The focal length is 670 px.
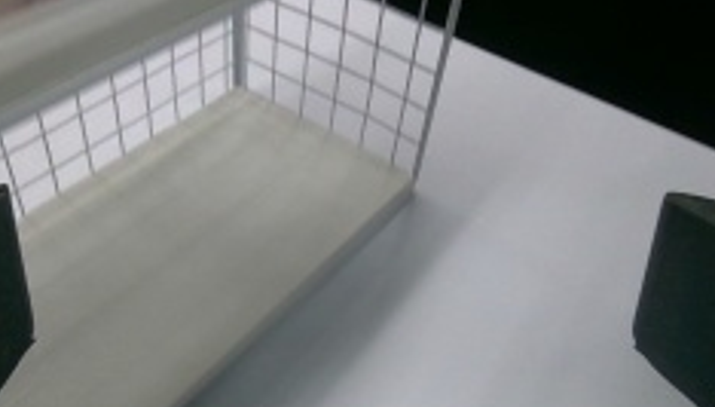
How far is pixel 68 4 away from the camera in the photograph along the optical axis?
0.17m

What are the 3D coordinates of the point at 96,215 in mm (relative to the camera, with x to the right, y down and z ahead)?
(-151, 7, 370)

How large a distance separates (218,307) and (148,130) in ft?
0.53

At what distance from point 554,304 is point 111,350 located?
0.24m

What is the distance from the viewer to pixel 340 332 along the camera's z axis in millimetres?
353

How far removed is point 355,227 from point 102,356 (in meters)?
0.16

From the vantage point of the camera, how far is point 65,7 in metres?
0.17

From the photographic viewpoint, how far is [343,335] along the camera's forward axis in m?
0.35

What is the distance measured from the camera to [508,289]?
393mm

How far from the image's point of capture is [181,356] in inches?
12.22

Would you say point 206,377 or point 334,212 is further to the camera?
point 334,212

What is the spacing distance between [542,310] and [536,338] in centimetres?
2.1

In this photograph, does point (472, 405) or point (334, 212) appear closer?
point (472, 405)

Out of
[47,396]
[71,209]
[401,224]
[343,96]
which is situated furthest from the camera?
[343,96]

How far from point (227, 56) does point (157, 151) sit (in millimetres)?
107

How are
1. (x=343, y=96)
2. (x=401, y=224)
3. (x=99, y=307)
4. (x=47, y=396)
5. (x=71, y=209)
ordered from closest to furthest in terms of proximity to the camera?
(x=47, y=396)
(x=99, y=307)
(x=71, y=209)
(x=401, y=224)
(x=343, y=96)

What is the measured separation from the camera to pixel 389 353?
348 millimetres

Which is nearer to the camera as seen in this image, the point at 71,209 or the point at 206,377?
the point at 206,377

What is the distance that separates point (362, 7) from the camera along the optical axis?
0.62m

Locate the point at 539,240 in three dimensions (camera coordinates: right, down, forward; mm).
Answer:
(112, 23, 427)

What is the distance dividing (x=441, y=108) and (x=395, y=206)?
0.13 meters

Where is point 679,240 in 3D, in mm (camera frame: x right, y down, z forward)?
(36, 4, 79)

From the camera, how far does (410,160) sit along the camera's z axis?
1.538 feet
